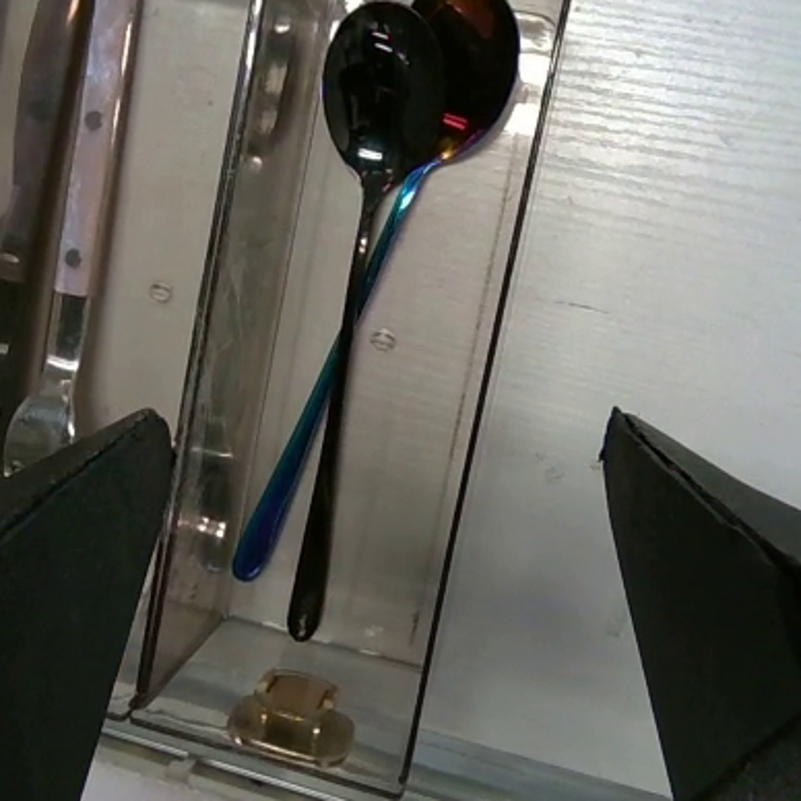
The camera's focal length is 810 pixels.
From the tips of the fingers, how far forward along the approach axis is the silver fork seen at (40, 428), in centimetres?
about 6.8 cm
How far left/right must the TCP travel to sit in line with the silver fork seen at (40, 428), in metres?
left 0.123 m
